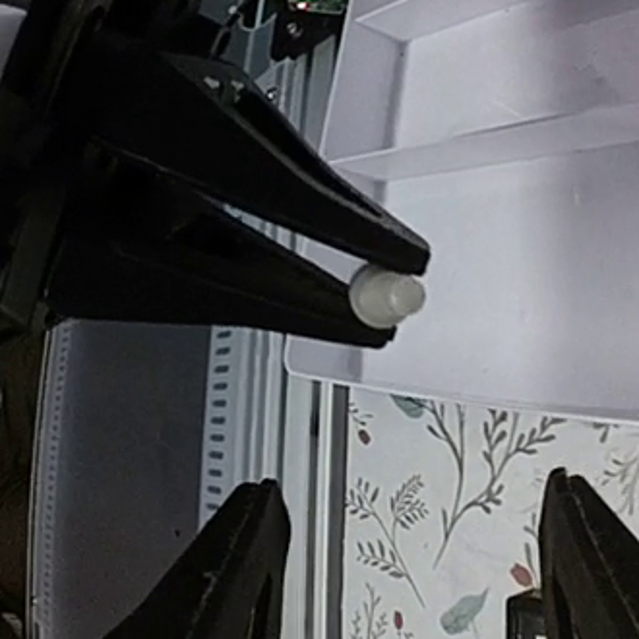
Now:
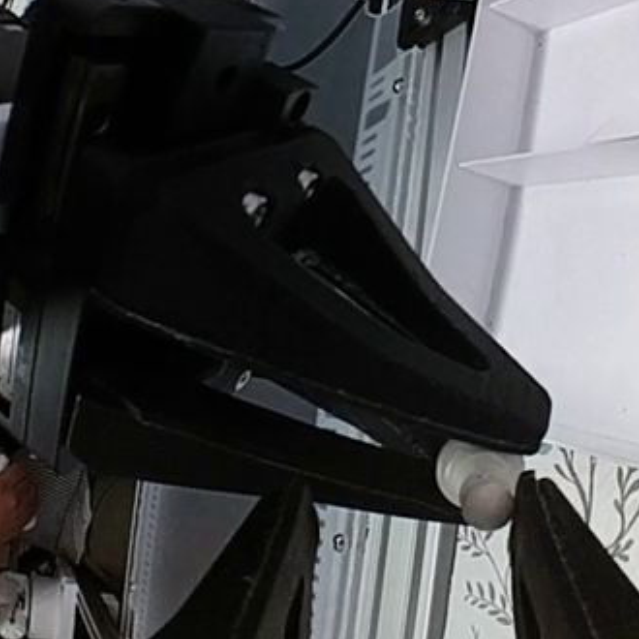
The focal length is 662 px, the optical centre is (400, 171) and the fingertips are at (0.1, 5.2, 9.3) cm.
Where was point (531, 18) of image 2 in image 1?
[394, 30]
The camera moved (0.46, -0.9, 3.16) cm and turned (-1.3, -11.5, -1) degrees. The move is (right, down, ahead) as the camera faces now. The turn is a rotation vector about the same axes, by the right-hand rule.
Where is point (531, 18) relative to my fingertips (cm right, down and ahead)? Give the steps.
Same point in image 1: (394, 30)
Lens distortion: small
With the camera's turn undone = (394, 30) rotated by (1.3, 11.5, 1) degrees = (531, 12)
Shift in y = 12 − 18 = -6 px, too small to triangulate
Depth by eye ≈ 30.7 cm
Right of the camera ≈ 6.3 cm
Down from the camera ≈ -7.3 cm
Offset = (right, down, depth) − fingertips = (6.3, -7.3, 30.7) − (0.1, 5.2, 9.3) = (6.2, -12.5, 21.4) cm
Between the fingers? no
